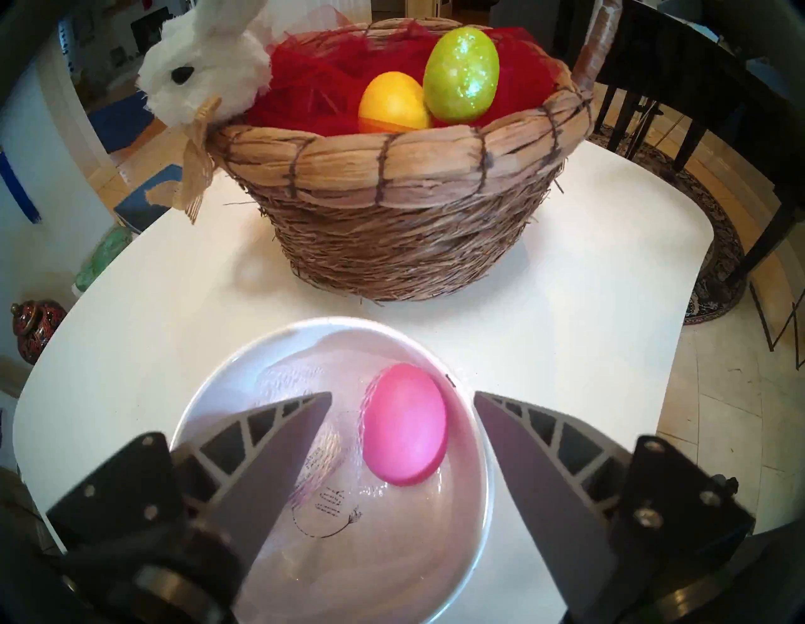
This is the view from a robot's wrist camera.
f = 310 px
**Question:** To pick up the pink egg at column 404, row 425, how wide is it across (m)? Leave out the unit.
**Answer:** 0.037

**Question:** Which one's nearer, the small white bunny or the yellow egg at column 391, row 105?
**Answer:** small white bunny

